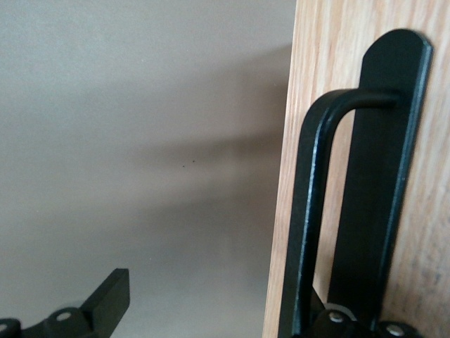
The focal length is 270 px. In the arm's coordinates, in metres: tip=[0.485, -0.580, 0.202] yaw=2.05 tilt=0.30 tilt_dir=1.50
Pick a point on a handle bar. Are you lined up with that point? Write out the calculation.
Handle bar: at (309, 211)
Going straight down, the gripper lands at: (176, 167)
Gap right in the picture ≈ 0.027 m
Gap up in the picture ≈ 0.058 m, ignoring height (the point only appears below the landing spot because of the viewpoint)
Picture right, in the arm's axes = (cos(yaw), sin(yaw)) = (cos(2.05), sin(2.05)) = (-0.461, 0.887)
Picture up, in the arm's axes = (-sin(yaw), cos(yaw)) = (-0.887, -0.461)
Move = gap right * picture right + gap up * picture up = 0.027 * (-0.461, 0.887) + 0.058 * (-0.887, -0.461) = (-0.064, -0.003) m
Goal = tip + move = (0.485, -0.580) + (-0.064, -0.003) = (0.421, -0.583) m
Distance to move = sqrt((-0.064)^2 + (-0.003)^2) = 0.064 m
Lined up (within 0.02 m)? 0.064 >= 0.02, so no
